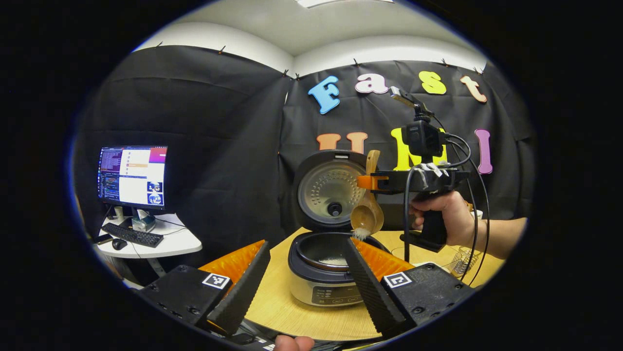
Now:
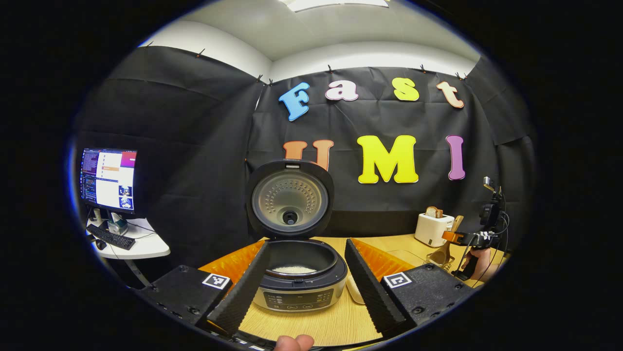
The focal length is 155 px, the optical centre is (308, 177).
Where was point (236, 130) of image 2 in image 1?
[267, 125]
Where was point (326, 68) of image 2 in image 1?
[352, 62]
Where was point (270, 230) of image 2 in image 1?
[314, 222]
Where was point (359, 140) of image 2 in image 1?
[392, 132]
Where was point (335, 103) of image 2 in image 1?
[366, 95]
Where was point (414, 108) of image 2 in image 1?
[443, 102]
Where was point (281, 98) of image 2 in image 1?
[310, 92]
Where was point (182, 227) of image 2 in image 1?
[213, 221]
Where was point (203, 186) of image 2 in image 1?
[236, 180]
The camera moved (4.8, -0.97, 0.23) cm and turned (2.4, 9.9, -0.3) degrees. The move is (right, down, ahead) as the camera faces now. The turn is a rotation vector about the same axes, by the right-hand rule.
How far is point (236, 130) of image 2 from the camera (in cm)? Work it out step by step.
Match in image 1: (267, 125)
Lens distortion: too large to triangulate
Estimated depth: about 93.9 cm
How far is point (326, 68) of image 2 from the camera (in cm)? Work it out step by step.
Match in image 1: (352, 62)
Lens distortion: too large to triangulate
Estimated depth: about 93.5 cm
